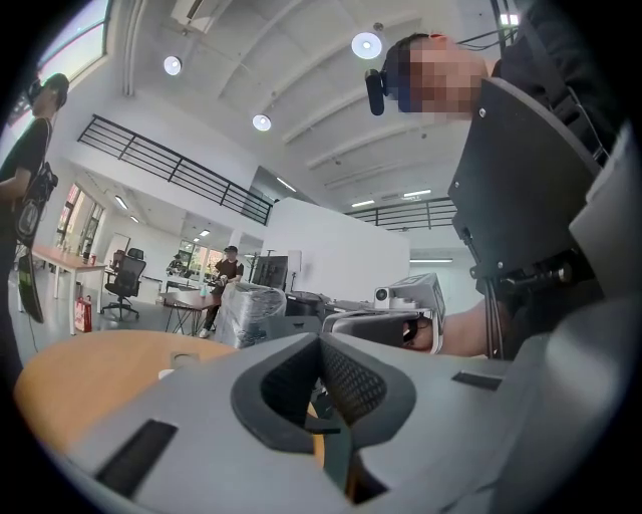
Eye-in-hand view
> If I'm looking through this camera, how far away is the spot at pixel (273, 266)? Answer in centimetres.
Approximately 427.5 cm.
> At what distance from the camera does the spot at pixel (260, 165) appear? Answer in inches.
Approximately 238.1 in.
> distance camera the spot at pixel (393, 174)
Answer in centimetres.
Approximately 715.0 cm.
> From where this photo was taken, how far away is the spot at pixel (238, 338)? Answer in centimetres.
Approximately 156.8 cm.
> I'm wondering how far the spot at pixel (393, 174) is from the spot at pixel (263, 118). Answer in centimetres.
Approximately 671.8 cm.
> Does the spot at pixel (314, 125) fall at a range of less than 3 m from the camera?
Nope.
